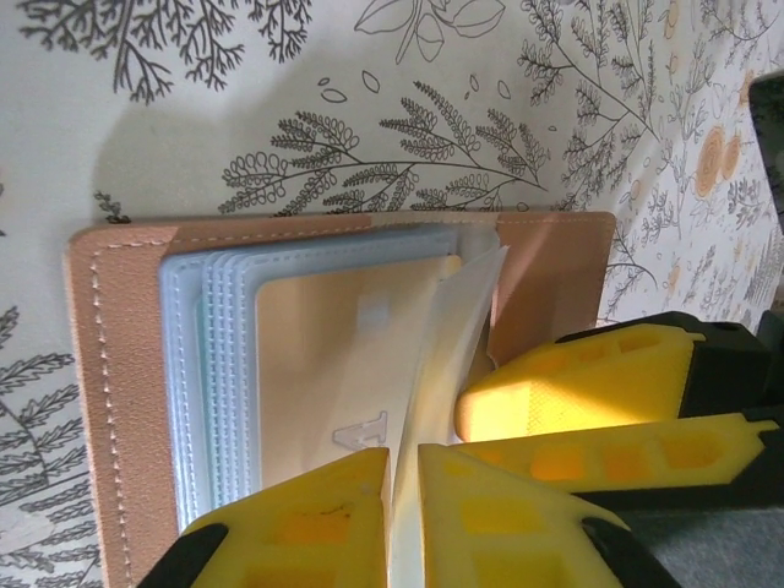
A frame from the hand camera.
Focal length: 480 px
1. Please check if the fingers are aligned to the tan-brown leather card holder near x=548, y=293 within 1 inch.
[1] No
[2] Yes
1
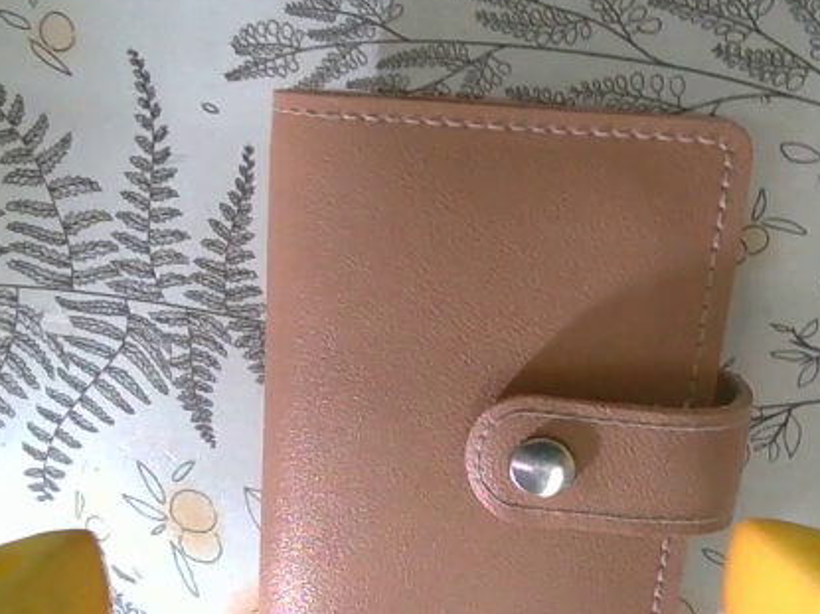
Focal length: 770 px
2. Please check if the fingers are aligned to the strap within 0.7 inches.
[1] No
[2] Yes
1
